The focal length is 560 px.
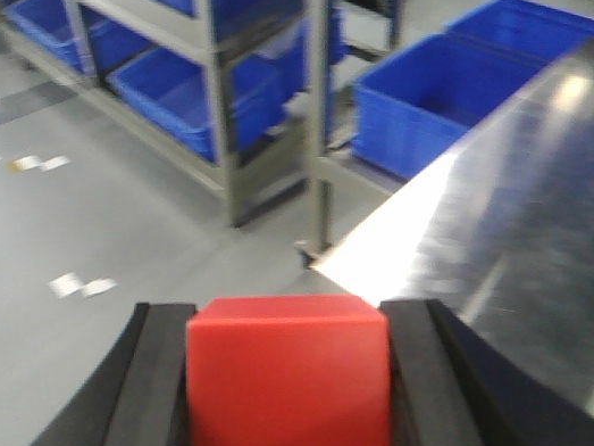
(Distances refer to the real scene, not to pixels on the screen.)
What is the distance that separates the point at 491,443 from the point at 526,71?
4.071 feet

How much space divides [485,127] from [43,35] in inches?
66.96

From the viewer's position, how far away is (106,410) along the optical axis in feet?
0.28

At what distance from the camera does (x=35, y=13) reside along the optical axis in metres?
1.97

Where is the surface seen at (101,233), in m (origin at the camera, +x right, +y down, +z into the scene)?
(-0.531, 0.029, 1.531)

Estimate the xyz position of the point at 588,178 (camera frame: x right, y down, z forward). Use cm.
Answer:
(25.4, -4.0, 49.8)

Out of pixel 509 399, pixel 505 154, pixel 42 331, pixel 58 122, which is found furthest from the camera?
pixel 58 122

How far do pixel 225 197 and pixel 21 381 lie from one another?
0.63m

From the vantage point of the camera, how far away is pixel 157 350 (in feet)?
0.33

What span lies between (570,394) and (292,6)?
1164mm

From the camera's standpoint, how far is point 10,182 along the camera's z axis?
5.538 ft

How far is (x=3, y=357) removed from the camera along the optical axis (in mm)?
1247

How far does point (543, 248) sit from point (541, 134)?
6.58 inches

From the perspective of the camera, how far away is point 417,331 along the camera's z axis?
104 mm

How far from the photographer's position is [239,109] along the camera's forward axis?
4.755 ft

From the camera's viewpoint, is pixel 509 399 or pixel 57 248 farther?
pixel 57 248

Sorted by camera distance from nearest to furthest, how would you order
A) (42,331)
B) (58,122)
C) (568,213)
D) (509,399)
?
1. (509,399)
2. (568,213)
3. (42,331)
4. (58,122)

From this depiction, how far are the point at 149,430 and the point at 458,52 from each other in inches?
51.32

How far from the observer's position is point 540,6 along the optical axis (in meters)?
1.41

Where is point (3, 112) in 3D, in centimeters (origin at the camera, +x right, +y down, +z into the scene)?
(-104.0, -39.4, 197.0)

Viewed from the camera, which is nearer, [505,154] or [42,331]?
[505,154]

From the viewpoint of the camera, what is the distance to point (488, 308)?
1.277 feet

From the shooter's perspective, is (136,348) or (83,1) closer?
(136,348)
